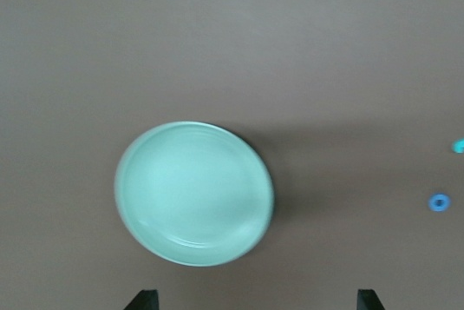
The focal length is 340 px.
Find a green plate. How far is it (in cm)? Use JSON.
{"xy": [195, 191], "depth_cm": 45.0}
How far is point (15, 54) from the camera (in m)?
0.406
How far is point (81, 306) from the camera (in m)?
0.503
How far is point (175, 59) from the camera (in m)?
0.409
